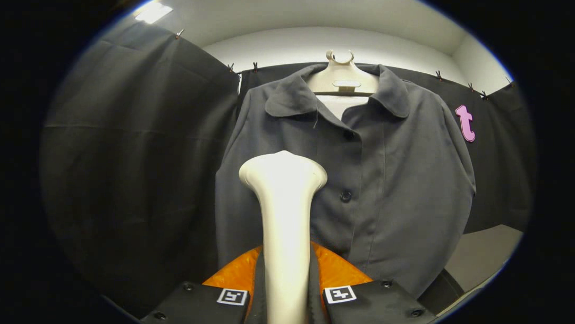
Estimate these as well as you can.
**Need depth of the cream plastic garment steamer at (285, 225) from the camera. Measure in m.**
0.113

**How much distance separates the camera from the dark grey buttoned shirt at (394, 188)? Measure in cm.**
21.7

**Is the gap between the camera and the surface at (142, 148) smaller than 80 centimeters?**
Yep

